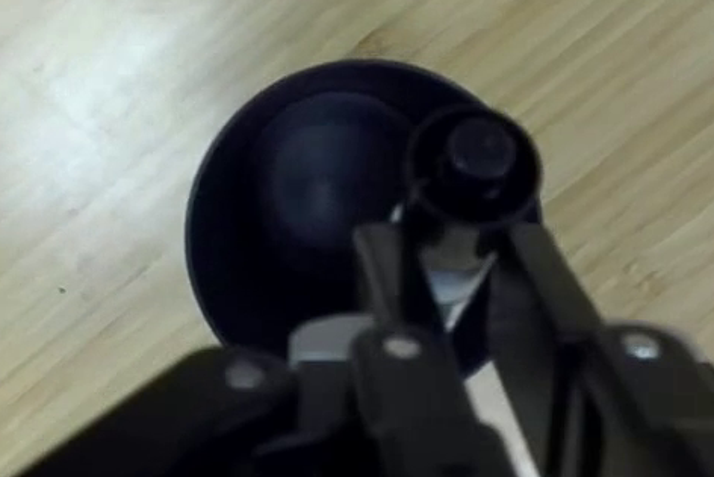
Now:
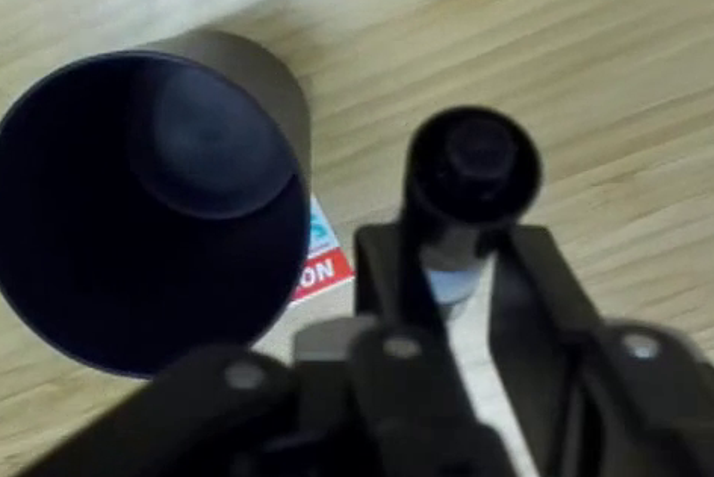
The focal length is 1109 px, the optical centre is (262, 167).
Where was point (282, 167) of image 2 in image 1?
hidden
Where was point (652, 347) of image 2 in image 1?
on the gripper
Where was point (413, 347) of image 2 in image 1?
on the gripper
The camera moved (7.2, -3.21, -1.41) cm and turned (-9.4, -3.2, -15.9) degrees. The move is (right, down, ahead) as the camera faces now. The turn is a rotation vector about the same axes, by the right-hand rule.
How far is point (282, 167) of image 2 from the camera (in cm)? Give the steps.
In image 1: hidden, so can't triangulate
Estimated depth ≈ 38.9 cm
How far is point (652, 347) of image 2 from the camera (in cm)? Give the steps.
In image 1: it moves with the camera, so can't triangulate
Estimated depth ≈ 12.8 cm
